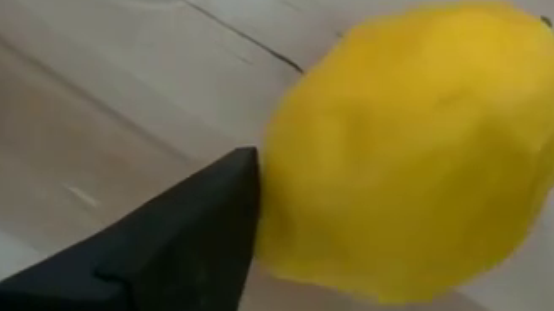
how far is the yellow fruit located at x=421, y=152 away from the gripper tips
2.2 centimetres.

